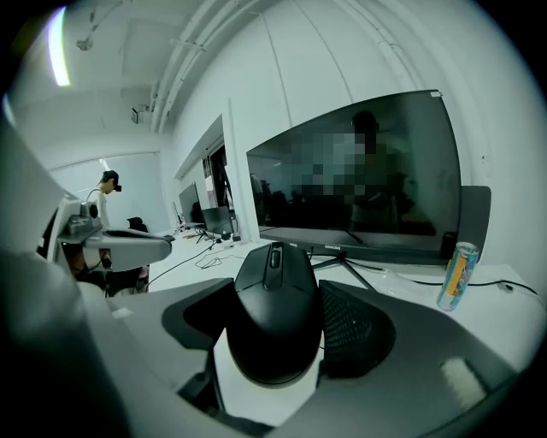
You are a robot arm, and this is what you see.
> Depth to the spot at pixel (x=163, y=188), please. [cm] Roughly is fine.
208 cm
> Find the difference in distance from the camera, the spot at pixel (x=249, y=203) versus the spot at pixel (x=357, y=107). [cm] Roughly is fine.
65 cm
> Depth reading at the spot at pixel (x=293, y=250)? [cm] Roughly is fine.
11 cm
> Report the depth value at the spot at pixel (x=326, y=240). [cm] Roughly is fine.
35 cm
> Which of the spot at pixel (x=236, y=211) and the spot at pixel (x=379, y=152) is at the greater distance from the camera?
the spot at pixel (x=236, y=211)
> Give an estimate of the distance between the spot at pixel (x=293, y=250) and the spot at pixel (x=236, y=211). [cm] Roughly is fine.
89 cm
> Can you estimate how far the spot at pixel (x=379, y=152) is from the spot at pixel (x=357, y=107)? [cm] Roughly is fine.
12 cm
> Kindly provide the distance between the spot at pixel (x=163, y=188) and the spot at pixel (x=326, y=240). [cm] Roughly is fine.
303 cm
